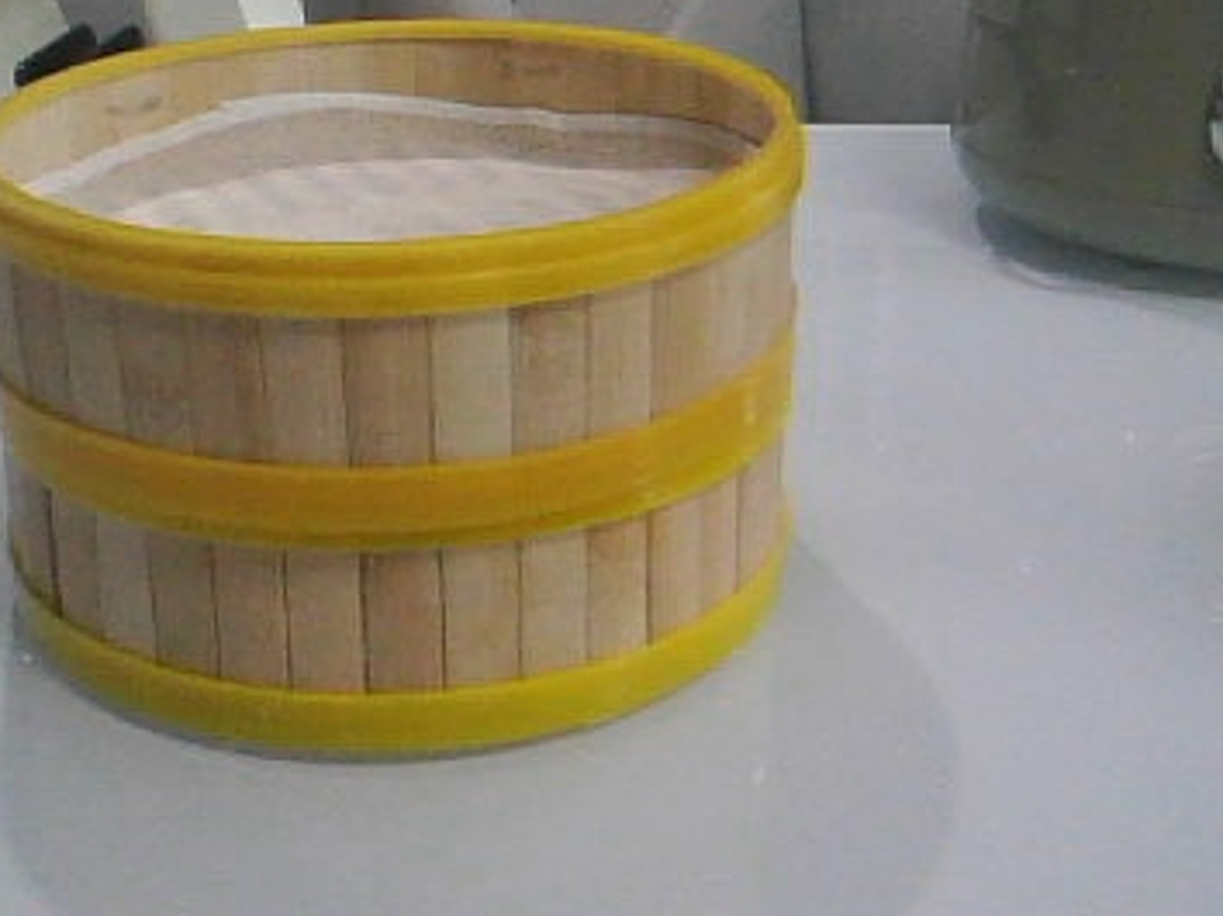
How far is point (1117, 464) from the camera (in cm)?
55.6
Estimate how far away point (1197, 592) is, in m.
0.480
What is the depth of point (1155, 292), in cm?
70.6
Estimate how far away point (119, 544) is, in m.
0.401
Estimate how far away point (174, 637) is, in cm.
40.2
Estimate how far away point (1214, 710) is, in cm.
42.4
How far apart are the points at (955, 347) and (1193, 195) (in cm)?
11.4
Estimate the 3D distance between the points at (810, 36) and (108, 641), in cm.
79.2
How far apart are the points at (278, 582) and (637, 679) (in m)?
0.092
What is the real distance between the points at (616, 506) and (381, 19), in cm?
72.1
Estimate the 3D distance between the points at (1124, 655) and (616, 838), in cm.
15.8
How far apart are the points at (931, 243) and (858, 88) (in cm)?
34.4
